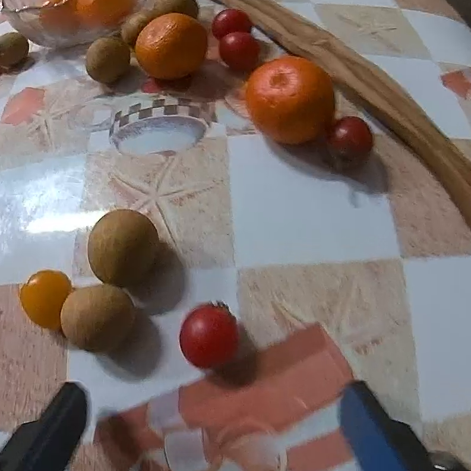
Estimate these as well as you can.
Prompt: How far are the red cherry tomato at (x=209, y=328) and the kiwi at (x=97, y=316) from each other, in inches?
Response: Around 1.5 in, point to point.

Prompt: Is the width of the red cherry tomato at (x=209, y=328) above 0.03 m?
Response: no

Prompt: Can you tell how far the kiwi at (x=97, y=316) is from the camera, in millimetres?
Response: Estimated at 115 mm.

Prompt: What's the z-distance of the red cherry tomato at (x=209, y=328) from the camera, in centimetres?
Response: It's roughly 11.4 cm from the lens.

